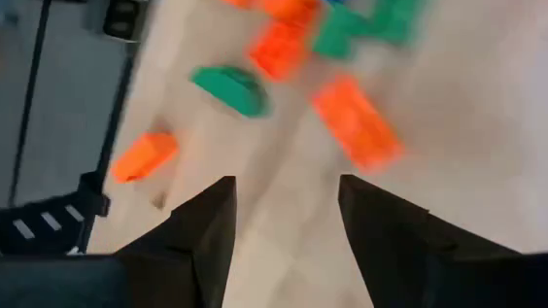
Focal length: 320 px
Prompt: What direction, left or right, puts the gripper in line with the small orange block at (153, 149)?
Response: My answer: left.

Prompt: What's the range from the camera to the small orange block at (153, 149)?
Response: 29.3 centimeters.

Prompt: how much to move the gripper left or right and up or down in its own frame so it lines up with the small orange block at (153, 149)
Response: It's 10.9 centimeters left and 6.1 centimeters down in the gripper's frame.

